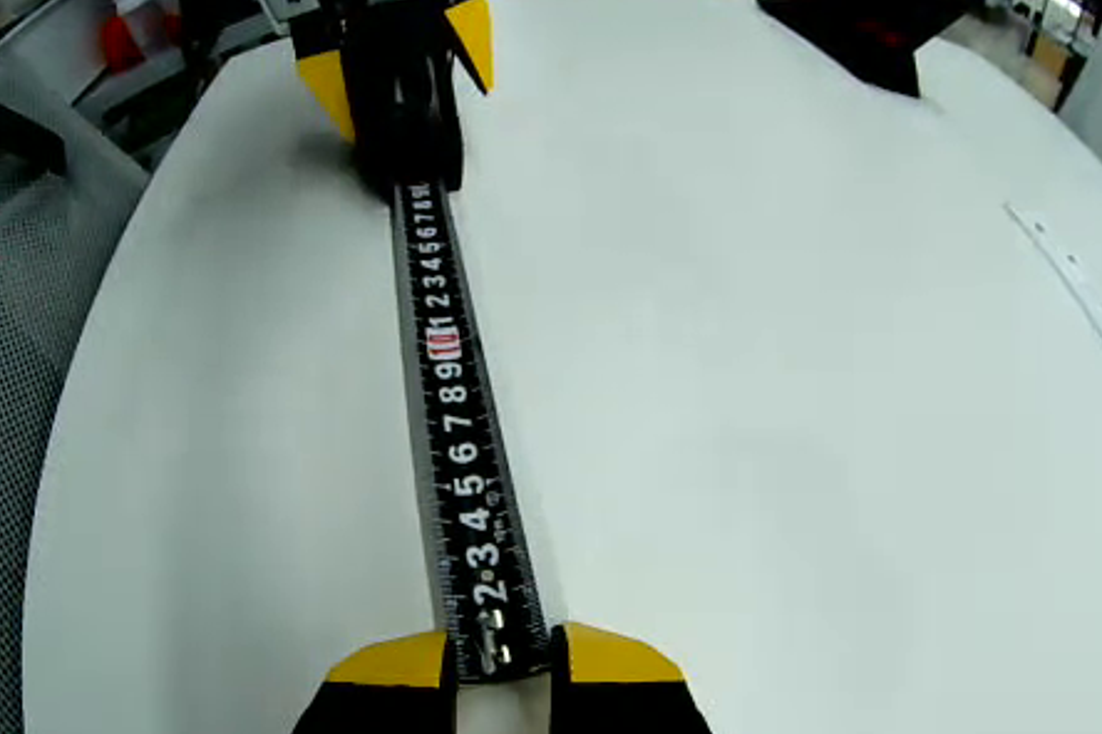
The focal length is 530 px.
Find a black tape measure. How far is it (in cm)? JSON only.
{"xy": [495, 626], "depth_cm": 11.3}
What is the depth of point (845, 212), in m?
0.212
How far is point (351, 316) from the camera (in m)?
0.192
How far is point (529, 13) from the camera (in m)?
0.385
